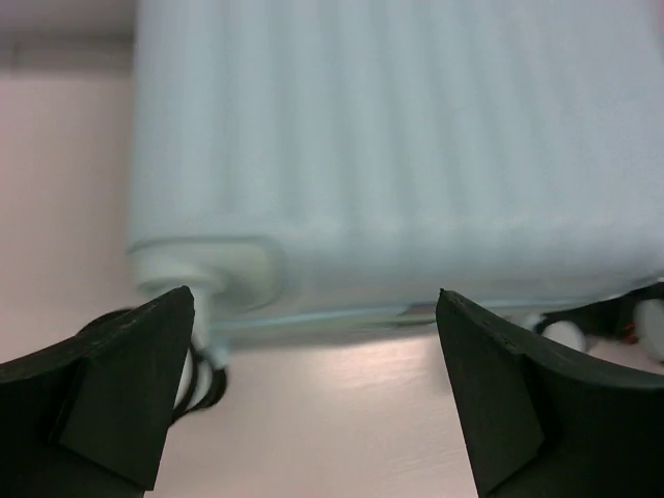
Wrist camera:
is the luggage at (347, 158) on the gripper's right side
Yes
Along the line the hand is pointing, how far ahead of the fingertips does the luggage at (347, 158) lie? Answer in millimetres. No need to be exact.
127 millimetres
